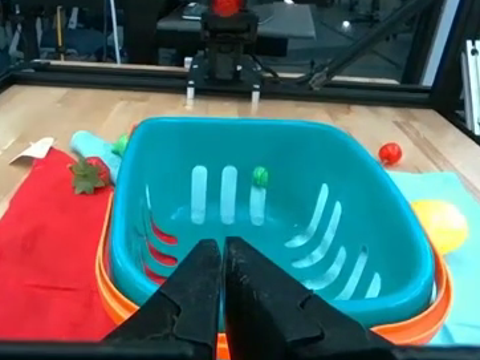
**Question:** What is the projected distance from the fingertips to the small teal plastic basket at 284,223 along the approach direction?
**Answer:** approximately 0.242 meters

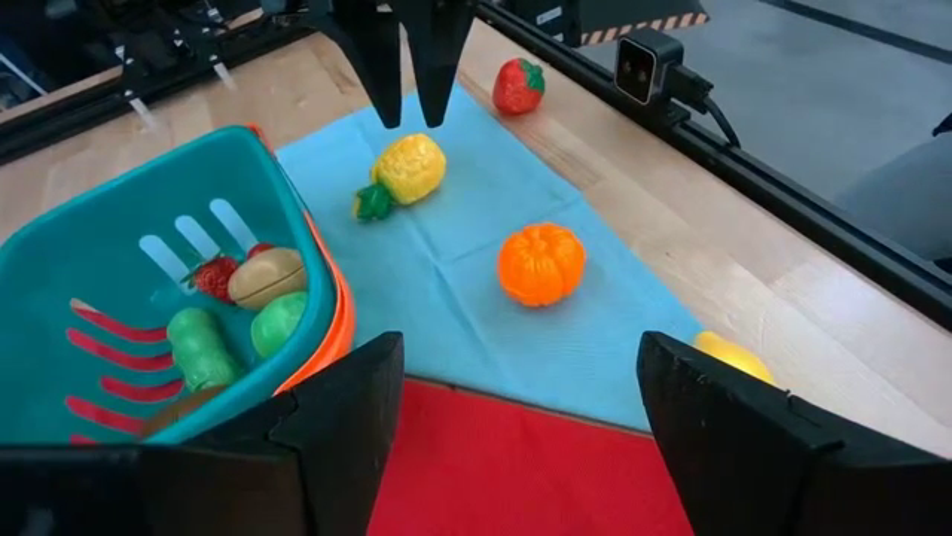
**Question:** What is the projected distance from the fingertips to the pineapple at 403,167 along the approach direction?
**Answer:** approximately 0.264 meters

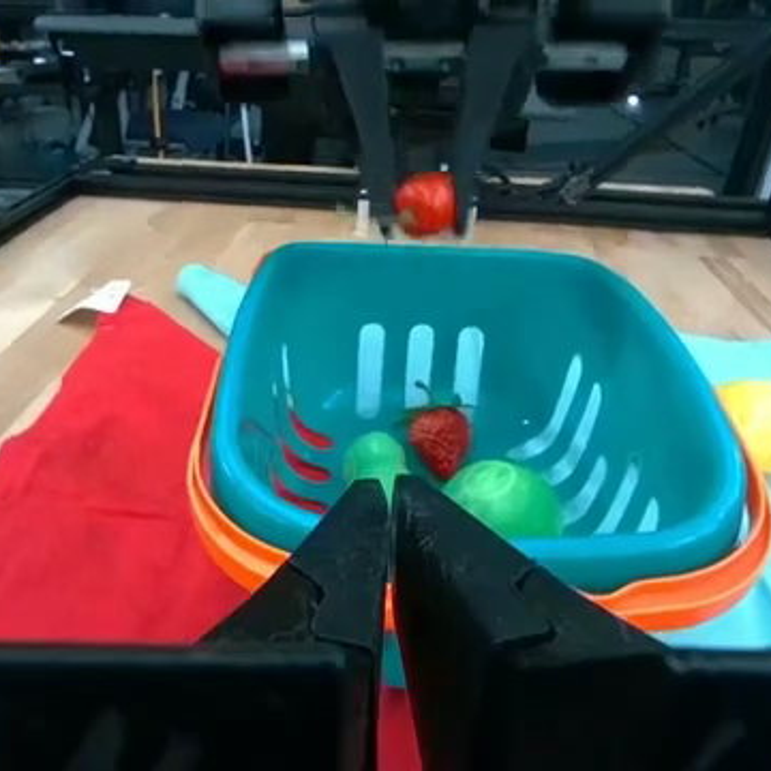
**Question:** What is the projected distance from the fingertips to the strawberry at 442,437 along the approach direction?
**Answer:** approximately 0.207 meters

